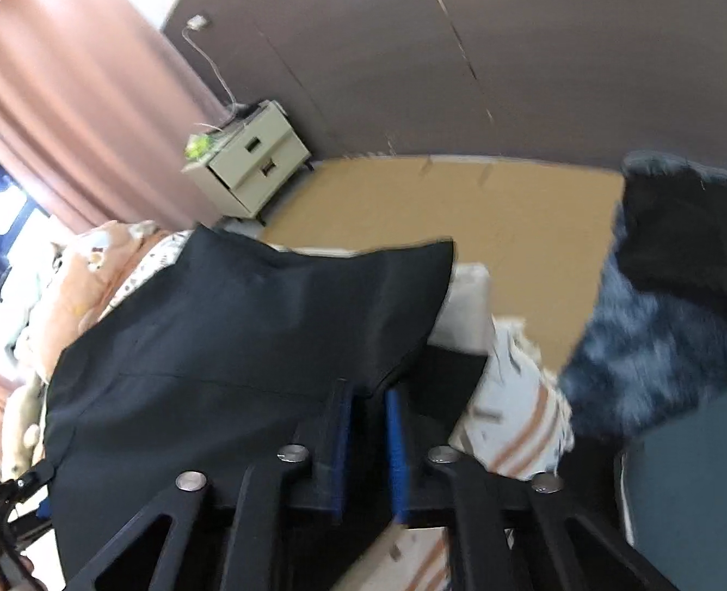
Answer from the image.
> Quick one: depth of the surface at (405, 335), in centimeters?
13.5 cm
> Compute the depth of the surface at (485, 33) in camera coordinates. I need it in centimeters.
58.6 cm
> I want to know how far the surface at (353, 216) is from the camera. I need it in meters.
1.106 m
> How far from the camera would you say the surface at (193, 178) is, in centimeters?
130.0 cm
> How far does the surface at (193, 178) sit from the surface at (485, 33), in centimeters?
127.1 cm
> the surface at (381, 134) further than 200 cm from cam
nope
